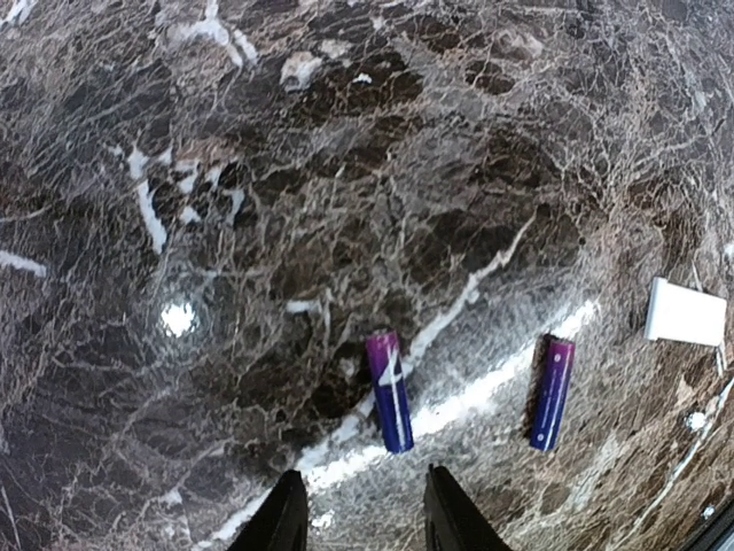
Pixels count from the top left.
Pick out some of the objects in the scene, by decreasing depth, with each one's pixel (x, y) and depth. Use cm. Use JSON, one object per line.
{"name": "white plastic block", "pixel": [674, 312], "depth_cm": 13.5}
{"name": "purple blue cylinder", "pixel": [545, 433], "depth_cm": 12.6}
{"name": "purple blue cylinder", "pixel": [383, 350], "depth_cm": 12.1}

